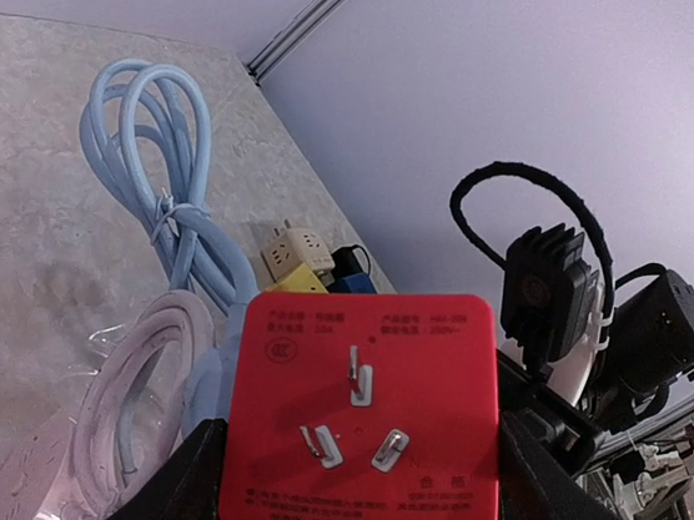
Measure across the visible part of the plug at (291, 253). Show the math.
Actual size ≈ 7.3 cm
Edge pixels: (267, 266), (321, 238)
Size in the image = √((321 - 267)² + (266 - 238)²) = 61 px
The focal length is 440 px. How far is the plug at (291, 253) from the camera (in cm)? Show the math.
Depth = focal length · actual size / size in the image = 440 · 7.3 / 61 = 52.7 cm
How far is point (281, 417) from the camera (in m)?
0.084
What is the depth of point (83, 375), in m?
0.272
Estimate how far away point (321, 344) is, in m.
0.095
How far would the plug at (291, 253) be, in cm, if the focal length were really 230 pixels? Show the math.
Depth = focal length · actual size / size in the image = 230 · 7.3 / 61 = 27.5 cm
